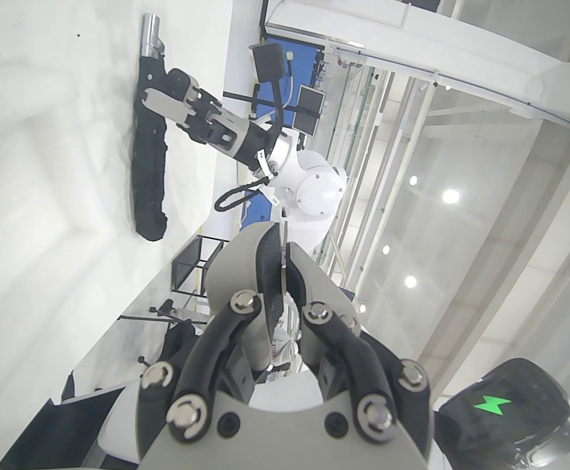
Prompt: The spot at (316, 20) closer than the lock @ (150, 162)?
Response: no

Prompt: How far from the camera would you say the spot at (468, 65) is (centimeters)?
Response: 308.3 centimeters

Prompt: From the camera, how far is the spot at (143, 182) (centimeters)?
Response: 36.8 centimeters

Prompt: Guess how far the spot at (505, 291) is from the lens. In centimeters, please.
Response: 366.8 centimeters

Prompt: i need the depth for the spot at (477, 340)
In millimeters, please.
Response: 3839 millimeters

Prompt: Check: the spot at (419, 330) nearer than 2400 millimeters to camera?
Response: no

